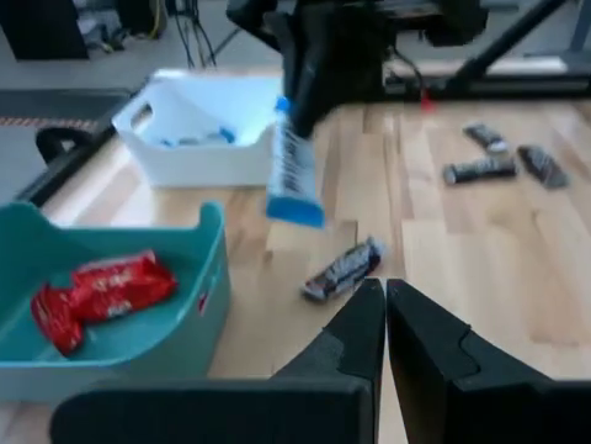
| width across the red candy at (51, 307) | 2.8 centimeters |
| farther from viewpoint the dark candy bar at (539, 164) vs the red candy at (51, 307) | The dark candy bar |
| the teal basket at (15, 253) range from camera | 32.5 centimeters |
